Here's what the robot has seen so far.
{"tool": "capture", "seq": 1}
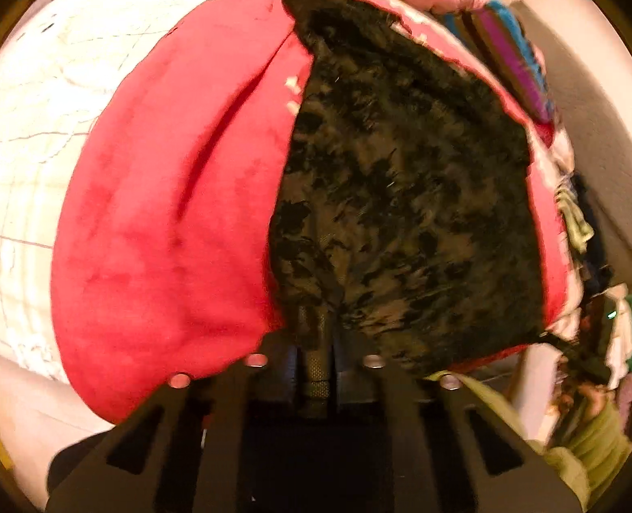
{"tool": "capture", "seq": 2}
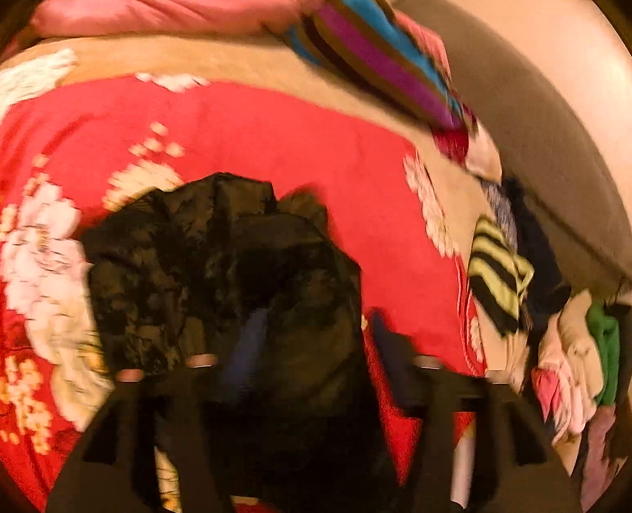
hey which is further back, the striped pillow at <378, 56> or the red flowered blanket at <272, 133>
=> the striped pillow
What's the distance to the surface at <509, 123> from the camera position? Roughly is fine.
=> around 29 inches
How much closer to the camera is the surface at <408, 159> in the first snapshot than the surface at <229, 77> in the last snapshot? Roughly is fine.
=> 7 inches
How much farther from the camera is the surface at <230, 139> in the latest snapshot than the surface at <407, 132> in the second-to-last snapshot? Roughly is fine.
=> 4 inches
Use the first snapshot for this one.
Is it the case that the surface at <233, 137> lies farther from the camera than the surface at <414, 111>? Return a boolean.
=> false
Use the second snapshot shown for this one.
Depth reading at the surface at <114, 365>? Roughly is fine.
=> around 5 inches
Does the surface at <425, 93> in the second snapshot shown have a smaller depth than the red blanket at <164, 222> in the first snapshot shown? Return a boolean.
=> false
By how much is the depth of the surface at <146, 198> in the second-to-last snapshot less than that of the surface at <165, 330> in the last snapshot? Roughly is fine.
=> 2 inches
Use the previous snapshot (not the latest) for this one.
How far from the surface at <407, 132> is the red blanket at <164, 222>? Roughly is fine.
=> around 8 inches
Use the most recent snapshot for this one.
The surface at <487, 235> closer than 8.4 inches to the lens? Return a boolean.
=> false
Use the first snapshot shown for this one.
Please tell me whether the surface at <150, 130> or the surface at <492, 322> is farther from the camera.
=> the surface at <492, 322>
